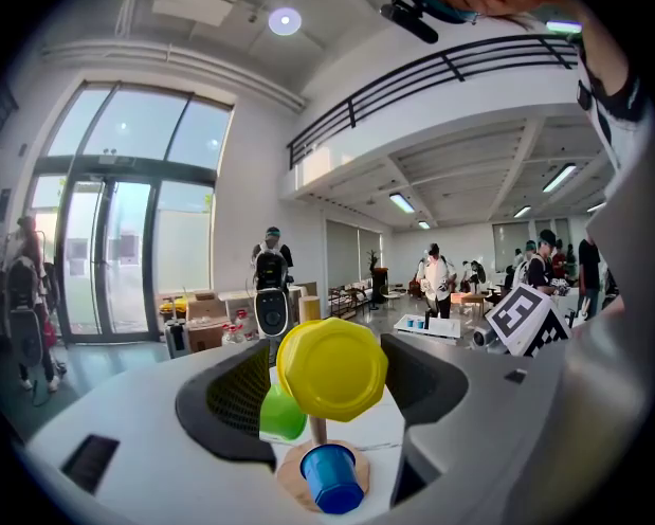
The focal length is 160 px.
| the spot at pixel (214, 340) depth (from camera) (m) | 1.41 |
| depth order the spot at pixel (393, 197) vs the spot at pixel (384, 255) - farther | spot at pixel (384, 255) |
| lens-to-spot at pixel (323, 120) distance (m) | 2.31 |
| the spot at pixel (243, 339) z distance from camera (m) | 1.45 |
